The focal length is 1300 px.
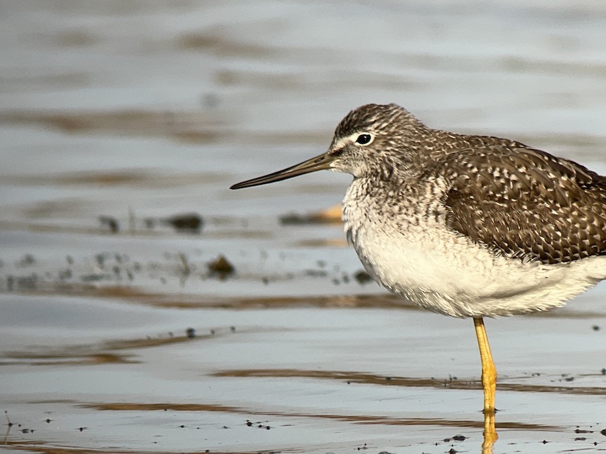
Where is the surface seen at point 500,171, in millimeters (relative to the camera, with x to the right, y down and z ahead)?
(1357, -381, 8919)

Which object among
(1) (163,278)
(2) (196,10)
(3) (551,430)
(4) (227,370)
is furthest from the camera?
(2) (196,10)

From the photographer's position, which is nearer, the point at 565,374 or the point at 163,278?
the point at 565,374

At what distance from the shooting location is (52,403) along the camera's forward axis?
916cm

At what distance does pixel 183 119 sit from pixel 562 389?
1219cm

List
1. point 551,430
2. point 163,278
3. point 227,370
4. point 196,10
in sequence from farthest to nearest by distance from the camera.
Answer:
point 196,10, point 163,278, point 227,370, point 551,430

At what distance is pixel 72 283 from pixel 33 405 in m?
3.46

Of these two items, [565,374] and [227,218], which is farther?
[227,218]

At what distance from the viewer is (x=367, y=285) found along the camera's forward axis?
12.3 metres

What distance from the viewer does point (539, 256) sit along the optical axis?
8.77m

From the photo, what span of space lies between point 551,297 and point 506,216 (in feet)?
2.24

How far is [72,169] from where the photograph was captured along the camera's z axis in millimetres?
17515

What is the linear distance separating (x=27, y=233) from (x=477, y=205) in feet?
22.9

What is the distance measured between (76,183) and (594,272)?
936 centimetres

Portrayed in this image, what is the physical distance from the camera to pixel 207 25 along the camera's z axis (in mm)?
27677

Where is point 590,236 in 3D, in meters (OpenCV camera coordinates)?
(1.95, 0.07, 8.79)

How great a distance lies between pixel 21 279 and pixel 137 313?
1646mm

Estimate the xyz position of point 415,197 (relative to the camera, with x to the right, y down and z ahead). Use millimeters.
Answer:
(768, -203, 8849)

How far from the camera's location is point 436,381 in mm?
9523

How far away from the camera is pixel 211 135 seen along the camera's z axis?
19327mm

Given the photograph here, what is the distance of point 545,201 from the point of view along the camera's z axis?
8910 mm

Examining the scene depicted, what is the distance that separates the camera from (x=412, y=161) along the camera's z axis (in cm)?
919
